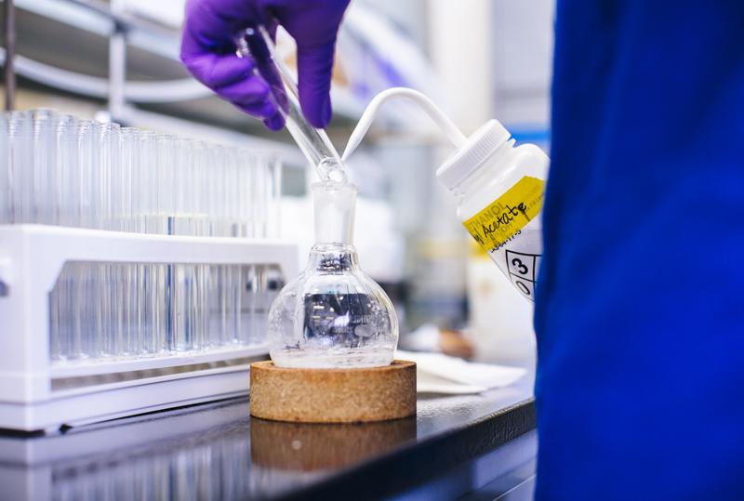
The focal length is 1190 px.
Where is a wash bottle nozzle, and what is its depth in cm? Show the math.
Pixel: (418, 100)
Edge pixels: (359, 120), (448, 117)
Size in the image = √((448 − 359)² + (120 − 117)²) = 89 px
Physical size ≈ 4.6 cm
Distance from the camera = focal length × physical size ÷ size in the image = 1190 × 4.6 ÷ 89 = 61.5 cm
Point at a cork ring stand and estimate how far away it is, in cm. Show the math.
Pixel: (332, 393)
Edge pixels: (250, 393), (414, 393)
Size in the image = 414 − 250 = 164 px
Physical size ≈ 7.7 cm
Distance from the camera = focal length × physical size ÷ size in the image = 1190 × 7.7 ÷ 164 = 55.9 cm
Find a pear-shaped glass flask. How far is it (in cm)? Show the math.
Pixel: (333, 298)
Edge pixels: (331, 367), (335, 181)
Size in the image = √((335 − 331)² + (367 − 181)²) = 186 px
Physical size ≈ 9.1 cm
Distance from the camera = focal length × physical size ÷ size in the image = 1190 × 9.1 ÷ 186 = 58.2 cm
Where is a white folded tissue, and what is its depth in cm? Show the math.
Pixel: (458, 374)
Edge pixels: (395, 357), (521, 377)
Size in the image = √((521 − 395)² + (377 − 357)²) = 128 px
Physical size ≈ 7.4 cm
Distance from the camera = focal length × physical size ÷ size in the image = 1190 × 7.4 ÷ 128 = 68.8 cm
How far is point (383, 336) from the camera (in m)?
0.587
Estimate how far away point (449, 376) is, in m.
0.682
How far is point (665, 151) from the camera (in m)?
0.480
